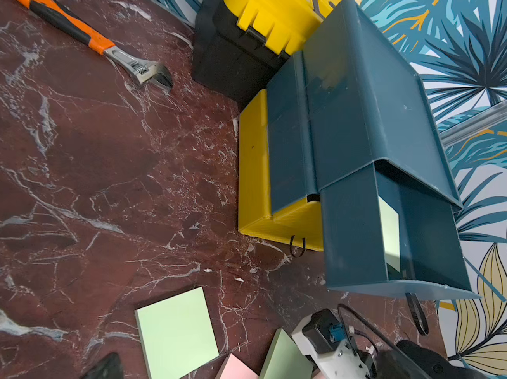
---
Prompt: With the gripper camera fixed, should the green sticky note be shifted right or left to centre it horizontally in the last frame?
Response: right

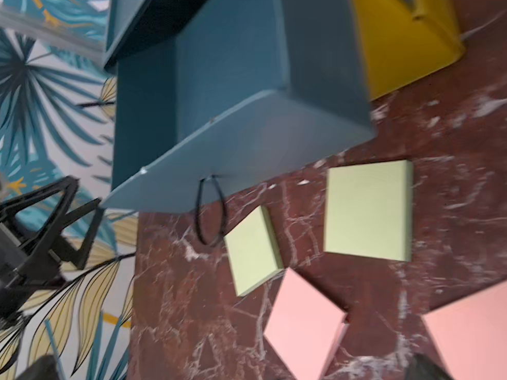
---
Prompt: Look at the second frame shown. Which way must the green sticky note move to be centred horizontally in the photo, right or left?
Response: left

